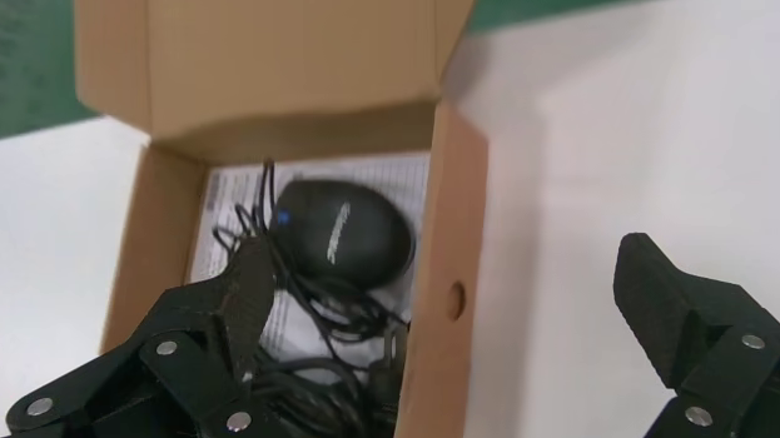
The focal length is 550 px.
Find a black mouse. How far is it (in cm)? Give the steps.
Pixel: (342, 233)
Endpoints: (331, 278), (355, 184)
Size in pixels = sqrt((355 - 331)^2 + (278 - 184)^2) = 97 px
Actual size ≈ 5.0 cm
Depth = focal length * actual size / size in pixels = 550 * 5.0 / 97 = 28.4 cm
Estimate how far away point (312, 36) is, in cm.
28.9
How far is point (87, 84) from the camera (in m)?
0.36
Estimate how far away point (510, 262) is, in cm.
25.9
